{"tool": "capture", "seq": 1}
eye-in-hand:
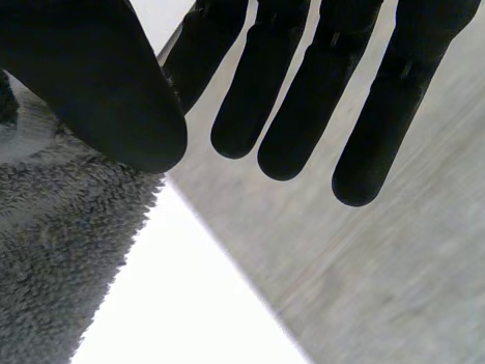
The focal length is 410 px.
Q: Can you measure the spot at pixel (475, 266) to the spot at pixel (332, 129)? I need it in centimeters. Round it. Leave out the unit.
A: 27
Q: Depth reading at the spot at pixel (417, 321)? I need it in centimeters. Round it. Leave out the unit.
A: 53
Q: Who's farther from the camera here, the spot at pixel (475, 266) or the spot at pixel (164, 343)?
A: spot at pixel (475, 266)
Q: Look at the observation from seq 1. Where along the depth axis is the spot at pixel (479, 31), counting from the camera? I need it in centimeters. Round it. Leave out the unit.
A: 56
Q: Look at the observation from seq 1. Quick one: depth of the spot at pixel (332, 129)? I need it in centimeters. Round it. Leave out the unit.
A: 63
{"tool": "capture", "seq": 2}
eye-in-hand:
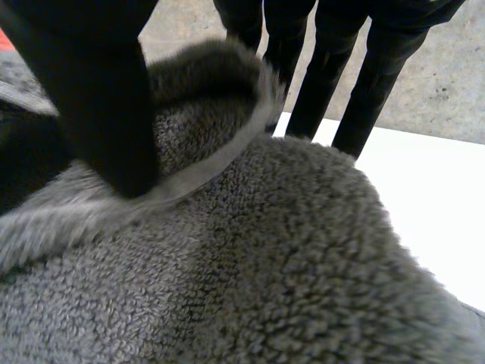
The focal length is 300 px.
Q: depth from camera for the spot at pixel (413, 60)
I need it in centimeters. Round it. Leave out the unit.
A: 48
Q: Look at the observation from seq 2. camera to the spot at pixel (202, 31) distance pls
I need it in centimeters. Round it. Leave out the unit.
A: 62
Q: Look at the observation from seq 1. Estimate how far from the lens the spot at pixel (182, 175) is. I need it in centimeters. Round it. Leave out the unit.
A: 79
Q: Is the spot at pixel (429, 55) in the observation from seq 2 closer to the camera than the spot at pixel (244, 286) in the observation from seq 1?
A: yes
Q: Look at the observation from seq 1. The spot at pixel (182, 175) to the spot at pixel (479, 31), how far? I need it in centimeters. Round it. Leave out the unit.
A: 53
